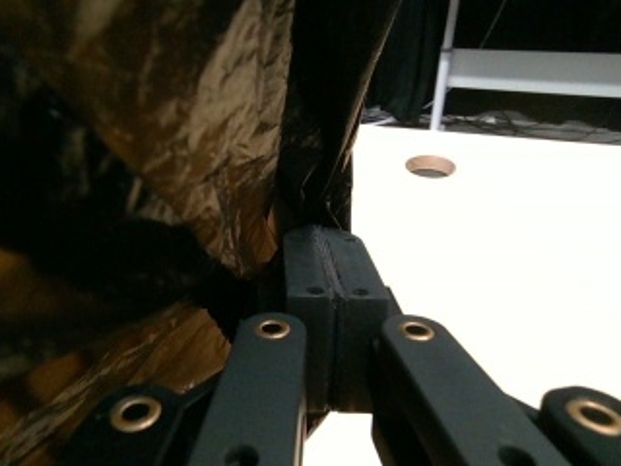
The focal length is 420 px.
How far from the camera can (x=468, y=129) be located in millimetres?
1863

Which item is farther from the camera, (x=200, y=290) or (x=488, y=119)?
(x=488, y=119)

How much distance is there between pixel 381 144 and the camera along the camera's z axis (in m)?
0.466

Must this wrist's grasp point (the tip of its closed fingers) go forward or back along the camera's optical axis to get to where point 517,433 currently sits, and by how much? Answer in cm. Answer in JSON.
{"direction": "back", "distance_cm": 6.0}

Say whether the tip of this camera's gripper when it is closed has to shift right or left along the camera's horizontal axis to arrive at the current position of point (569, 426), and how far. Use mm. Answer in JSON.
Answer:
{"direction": "right", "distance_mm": 32}

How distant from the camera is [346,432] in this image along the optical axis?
0.699 feet

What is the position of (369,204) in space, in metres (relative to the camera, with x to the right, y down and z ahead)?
(0.051, -0.025, 0.374)

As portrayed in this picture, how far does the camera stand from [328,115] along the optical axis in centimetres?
11.1

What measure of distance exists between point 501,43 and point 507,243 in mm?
1638

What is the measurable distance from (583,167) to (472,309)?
23.1cm

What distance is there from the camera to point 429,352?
6.8 cm

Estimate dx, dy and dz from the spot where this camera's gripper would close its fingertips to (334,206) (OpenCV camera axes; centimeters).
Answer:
(0.6, -1.5, 2.5)

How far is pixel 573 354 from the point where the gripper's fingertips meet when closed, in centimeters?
20.8

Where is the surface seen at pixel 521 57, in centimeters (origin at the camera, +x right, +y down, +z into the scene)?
(76.6, -64.4, 158.7)

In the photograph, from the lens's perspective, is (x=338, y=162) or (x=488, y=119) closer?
(x=338, y=162)

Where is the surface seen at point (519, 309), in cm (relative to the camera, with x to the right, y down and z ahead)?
(13.1, 4.8, 27.4)

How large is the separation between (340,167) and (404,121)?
6.290 feet

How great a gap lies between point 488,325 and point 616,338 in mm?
69

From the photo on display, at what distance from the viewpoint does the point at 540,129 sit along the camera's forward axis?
1.850 meters

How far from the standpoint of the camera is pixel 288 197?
12.8cm

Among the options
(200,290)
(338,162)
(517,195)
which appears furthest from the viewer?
(517,195)

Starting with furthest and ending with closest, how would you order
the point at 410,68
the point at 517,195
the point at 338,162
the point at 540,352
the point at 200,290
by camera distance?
the point at 410,68, the point at 517,195, the point at 540,352, the point at 338,162, the point at 200,290

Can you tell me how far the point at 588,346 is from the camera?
251 millimetres

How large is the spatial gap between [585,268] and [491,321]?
90mm

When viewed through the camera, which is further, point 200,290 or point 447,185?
point 447,185

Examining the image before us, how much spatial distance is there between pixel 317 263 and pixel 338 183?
43 mm

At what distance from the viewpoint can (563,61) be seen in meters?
1.556
